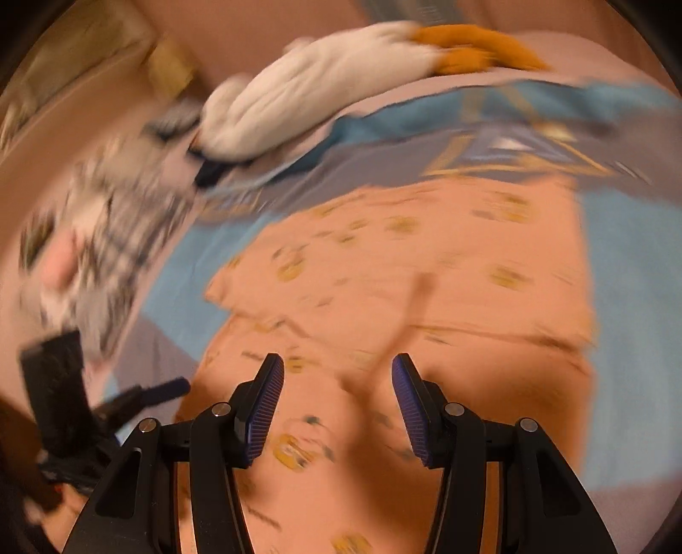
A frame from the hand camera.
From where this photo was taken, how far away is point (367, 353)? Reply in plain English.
Looks like 17.9 cm.
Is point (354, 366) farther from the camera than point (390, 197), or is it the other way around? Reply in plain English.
Farther: point (390, 197)
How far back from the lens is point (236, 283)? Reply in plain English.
Roughly 32.0 cm.
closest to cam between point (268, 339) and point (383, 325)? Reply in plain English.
point (383, 325)
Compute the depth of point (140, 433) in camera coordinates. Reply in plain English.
Close to 5.8 cm.
